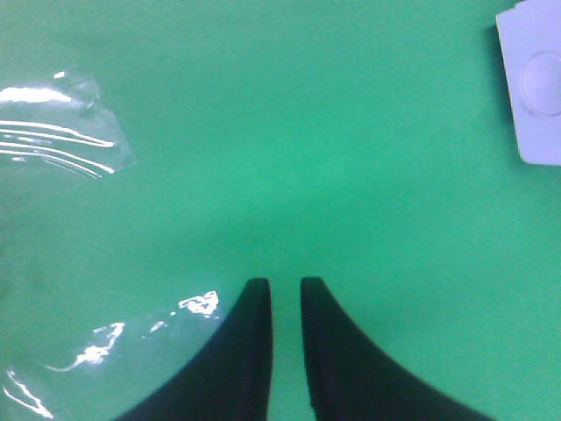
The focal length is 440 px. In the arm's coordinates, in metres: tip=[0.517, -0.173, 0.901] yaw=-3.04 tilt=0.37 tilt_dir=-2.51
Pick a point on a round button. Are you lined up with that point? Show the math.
Round button: at (540, 81)
Where the gripper would land: (199, 207)
Error right in the image ≈ 0.182 m
Error up in the image ≈ 0.072 m
Image right, in the arm's axes = (cos(yaw), sin(yaw)) = (cos(-3.04), sin(-3.04)) = (-0.995, -0.101)
Image up, in the arm's axes = (-sin(yaw), cos(yaw)) = (0.101, -0.995)
Move = error right × image right + error up × image up = 0.182 × (-0.995, -0.101) + 0.072 × (0.101, -0.995) = (-0.174, -0.090) m
New position = tip + move = (0.517, -0.173) + (-0.174, -0.090) = (0.343, -0.263) m
Length of the move = √((-0.174)² + (-0.090)²) = 0.196 m
Lined up (within 0.02 m)? 0.196 ≥ 0.02, so no
